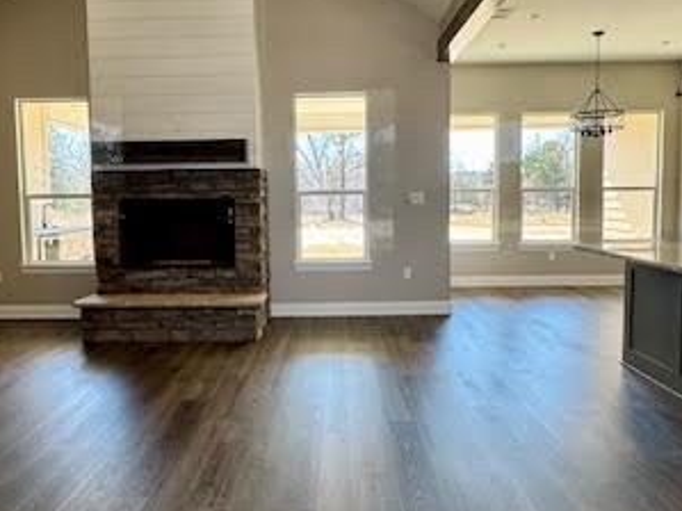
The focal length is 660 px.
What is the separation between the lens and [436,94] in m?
6.62

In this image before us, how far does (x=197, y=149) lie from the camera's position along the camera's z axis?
19.8ft

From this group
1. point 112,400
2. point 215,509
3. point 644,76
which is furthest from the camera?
point 644,76

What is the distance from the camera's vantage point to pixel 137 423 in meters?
3.75

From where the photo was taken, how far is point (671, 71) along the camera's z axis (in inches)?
327

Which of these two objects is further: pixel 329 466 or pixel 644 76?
pixel 644 76

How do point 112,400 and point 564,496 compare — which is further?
point 112,400

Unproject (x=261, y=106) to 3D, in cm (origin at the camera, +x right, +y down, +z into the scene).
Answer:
(-79, -146, 634)

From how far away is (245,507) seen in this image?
2.73 meters

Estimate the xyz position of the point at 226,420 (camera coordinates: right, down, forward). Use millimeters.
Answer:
(-662, 950, 3782)

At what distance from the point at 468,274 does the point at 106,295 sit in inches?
183

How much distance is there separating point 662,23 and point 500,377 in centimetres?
403

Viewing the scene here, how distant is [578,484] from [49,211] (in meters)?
6.03

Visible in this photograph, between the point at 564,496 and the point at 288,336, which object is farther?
the point at 288,336

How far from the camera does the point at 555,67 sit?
8338 millimetres

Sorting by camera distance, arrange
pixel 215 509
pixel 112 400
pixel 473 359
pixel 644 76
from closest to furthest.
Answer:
pixel 215 509 → pixel 112 400 → pixel 473 359 → pixel 644 76

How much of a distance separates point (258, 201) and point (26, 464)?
337 cm

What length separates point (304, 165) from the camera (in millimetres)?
6771

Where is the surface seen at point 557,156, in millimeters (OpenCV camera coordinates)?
(2784, -1285, 8505)

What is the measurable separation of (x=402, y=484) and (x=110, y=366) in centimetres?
294

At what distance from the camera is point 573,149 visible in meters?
8.47

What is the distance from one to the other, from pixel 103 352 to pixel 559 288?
5.60 m

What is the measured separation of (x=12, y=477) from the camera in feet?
9.93
